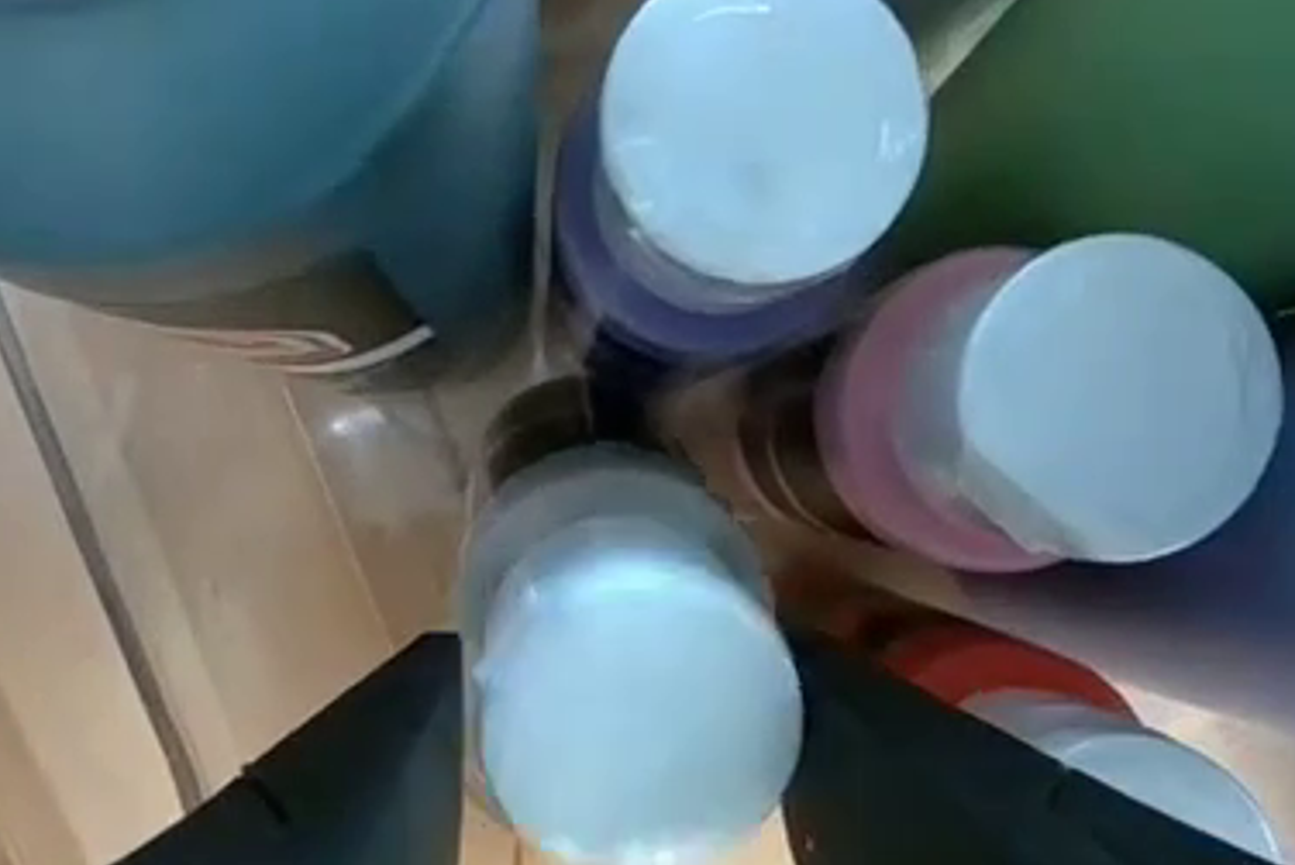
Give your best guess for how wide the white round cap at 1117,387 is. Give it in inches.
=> About 1.0 inches.
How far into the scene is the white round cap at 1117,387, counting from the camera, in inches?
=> About 3.6 inches.
